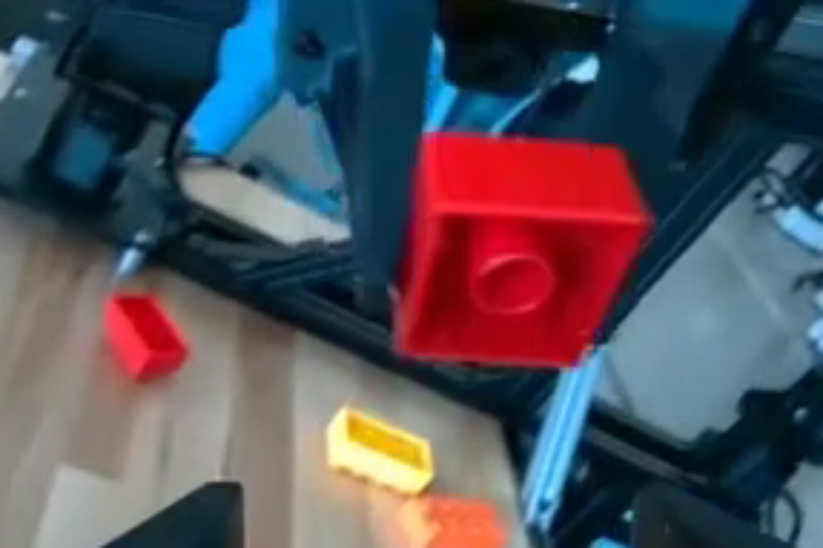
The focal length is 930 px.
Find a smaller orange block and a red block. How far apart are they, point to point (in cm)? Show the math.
Smaller orange block: pixel (451, 529), depth ≈ 56.3 cm
Red block: pixel (150, 348), depth ≈ 52.7 cm
Offset across the image ≈ 20.5 cm
Depth offset = 56.3 - 52.7 = 3.6 cm
Straight-line distance = sqrt(offset across the image^2 + depth offset^2) = sqrt(20.5^2 + 3.6^2) = 20.8 cm
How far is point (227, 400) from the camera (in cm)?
56.6
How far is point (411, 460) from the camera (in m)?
0.589
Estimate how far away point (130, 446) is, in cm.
49.3
